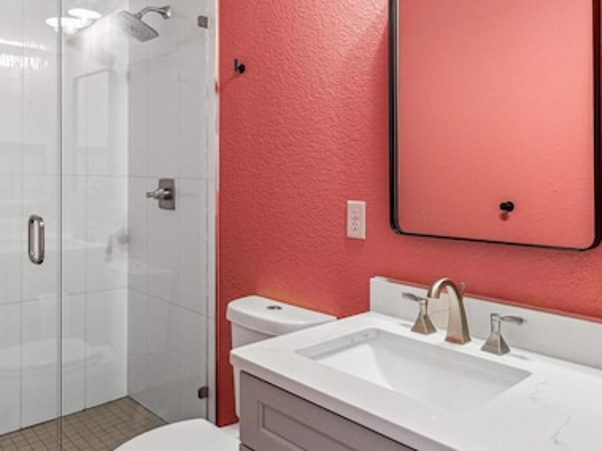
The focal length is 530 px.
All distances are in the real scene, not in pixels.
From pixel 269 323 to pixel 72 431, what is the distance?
0.96m

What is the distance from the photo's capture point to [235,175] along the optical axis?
80.9 inches

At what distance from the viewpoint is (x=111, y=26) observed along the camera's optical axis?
1.98 meters

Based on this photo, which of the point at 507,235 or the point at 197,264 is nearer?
the point at 507,235

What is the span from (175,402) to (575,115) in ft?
5.95

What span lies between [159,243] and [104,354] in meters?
0.50

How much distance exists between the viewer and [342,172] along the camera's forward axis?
1631mm

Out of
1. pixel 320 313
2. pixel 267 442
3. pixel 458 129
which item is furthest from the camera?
pixel 320 313

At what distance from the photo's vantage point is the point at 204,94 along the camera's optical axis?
2.14 metres

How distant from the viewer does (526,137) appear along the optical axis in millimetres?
1220

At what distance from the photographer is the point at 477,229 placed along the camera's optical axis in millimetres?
1317

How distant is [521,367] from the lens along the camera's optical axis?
3.71 ft

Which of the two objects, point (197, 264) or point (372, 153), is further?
point (197, 264)

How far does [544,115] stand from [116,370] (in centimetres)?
182

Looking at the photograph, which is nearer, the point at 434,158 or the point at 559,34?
the point at 559,34

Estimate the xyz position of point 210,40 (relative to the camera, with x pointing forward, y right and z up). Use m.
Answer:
(2.12, -0.38, 0.77)

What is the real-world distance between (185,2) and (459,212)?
146 cm

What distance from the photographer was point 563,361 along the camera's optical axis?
1176 mm

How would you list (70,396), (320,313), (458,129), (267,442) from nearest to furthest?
1. (267,442)
2. (458,129)
3. (320,313)
4. (70,396)

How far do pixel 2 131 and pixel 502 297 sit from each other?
1810 millimetres

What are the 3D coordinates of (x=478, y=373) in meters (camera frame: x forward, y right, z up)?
(1.18, 0.38, -0.31)

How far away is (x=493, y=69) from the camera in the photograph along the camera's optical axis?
49.5 inches

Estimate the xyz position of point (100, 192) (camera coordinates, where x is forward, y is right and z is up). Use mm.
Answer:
(2048, -804, 131)
